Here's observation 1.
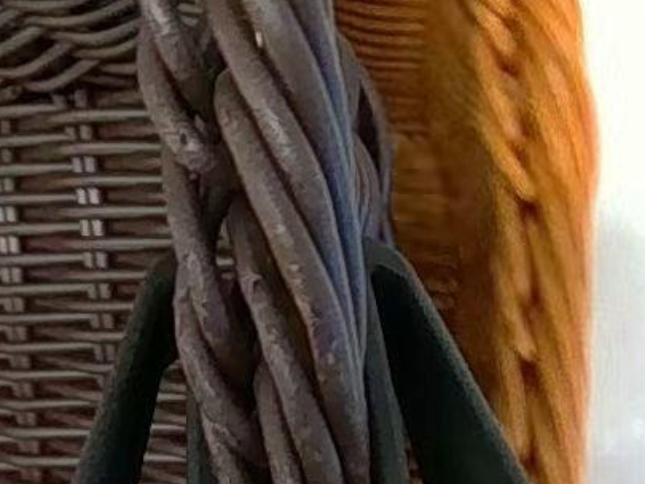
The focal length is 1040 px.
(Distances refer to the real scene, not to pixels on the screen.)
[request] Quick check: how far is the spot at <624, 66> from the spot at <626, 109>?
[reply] My estimate is 0.011 meters.
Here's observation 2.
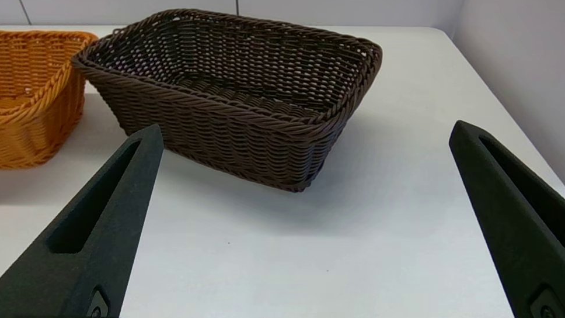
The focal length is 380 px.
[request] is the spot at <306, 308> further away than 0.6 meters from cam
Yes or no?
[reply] no
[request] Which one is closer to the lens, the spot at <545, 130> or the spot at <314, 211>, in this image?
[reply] The spot at <314, 211> is in front.
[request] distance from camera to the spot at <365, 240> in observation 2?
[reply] I'd estimate 0.329 meters.
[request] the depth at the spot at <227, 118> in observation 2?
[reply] Approximately 0.313 meters.
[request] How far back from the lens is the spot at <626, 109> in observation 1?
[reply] Roughly 0.295 meters.
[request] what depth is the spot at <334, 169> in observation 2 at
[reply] 0.401 meters.
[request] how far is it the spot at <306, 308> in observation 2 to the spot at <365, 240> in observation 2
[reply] My estimate is 0.086 meters.
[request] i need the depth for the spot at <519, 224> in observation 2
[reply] 0.094 meters or so.
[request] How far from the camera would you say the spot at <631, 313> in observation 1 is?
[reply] Maybe 0.297 meters.
